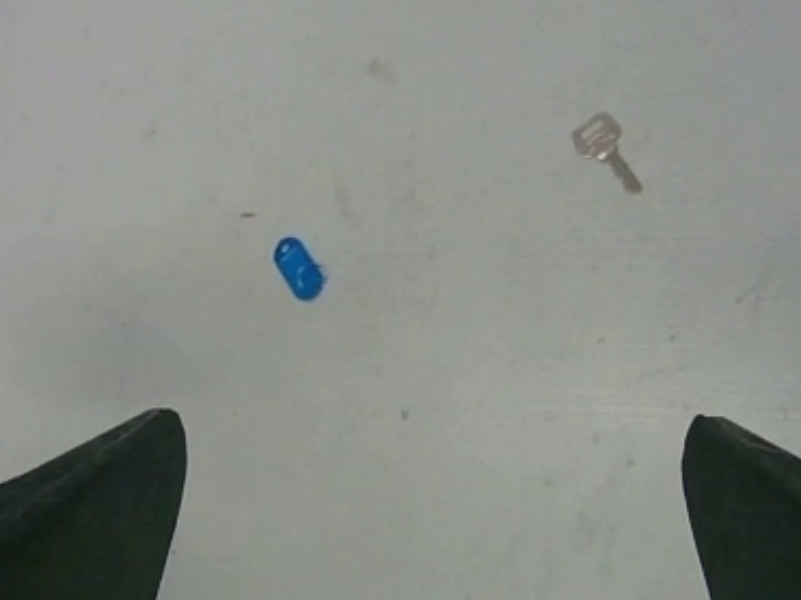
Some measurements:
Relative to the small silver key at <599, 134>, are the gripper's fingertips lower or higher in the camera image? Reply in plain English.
The gripper's fingertips are lower in the camera image.

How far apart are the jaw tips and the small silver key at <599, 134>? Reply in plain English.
Measured from the fingertips, the small silver key at <599, 134> is 0.350 m away.

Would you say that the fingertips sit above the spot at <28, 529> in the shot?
Yes.

